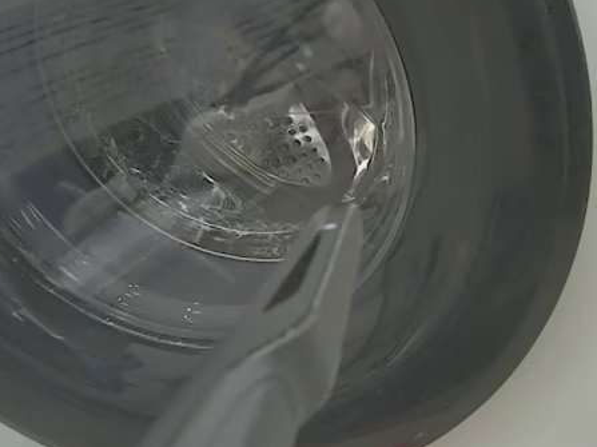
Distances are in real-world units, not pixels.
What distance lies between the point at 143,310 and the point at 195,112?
13.7 centimetres

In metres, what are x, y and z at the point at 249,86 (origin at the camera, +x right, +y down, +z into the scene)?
(-0.029, -0.086, 0.437)

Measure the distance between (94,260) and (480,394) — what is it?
27.5 centimetres

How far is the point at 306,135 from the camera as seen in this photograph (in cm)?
43.8

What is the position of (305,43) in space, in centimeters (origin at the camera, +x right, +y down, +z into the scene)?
(0.4, -10.5, 39.9)

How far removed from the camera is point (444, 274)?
39.1cm

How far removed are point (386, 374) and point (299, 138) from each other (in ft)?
0.530

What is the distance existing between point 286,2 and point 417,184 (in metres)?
0.126

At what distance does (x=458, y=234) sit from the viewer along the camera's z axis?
1.239 feet

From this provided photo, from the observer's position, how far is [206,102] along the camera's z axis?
45.4cm

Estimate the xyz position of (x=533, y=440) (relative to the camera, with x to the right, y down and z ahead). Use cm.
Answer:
(16.0, 15.6, 44.3)

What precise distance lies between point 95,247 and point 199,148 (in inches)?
3.99

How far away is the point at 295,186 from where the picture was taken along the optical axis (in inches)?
18.02

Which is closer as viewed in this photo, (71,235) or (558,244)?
(558,244)

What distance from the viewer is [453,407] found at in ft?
1.371

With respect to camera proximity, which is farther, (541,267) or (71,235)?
(71,235)

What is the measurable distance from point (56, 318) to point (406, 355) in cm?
23.6

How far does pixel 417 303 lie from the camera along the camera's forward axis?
15.98 inches

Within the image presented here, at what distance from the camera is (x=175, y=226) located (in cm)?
49.6

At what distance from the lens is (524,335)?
1.255ft
